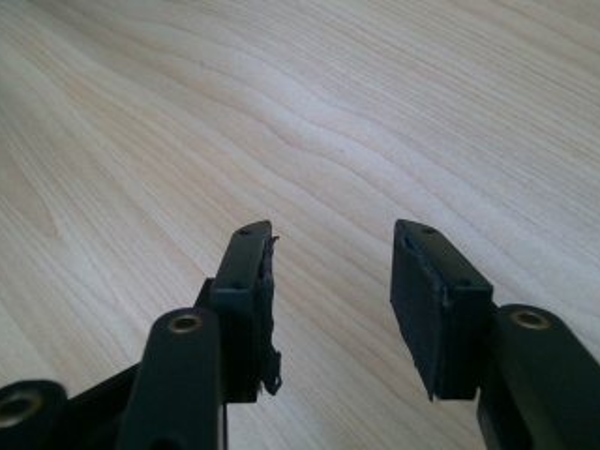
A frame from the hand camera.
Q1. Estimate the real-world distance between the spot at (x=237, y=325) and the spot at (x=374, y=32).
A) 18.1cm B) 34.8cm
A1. A

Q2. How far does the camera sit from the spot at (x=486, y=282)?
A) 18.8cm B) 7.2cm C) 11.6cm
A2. B

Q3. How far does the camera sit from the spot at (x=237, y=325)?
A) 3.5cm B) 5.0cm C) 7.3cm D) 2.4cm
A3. C

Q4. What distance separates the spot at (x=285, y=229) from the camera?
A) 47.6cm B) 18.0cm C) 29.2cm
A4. B

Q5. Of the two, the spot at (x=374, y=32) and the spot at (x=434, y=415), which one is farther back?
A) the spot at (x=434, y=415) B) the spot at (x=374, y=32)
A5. B

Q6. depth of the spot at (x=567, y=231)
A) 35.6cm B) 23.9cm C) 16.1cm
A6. C

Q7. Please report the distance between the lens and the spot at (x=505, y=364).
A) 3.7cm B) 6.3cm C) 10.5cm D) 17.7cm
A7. B

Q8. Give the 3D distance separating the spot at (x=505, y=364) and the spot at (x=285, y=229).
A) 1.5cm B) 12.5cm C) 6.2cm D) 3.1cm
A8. B

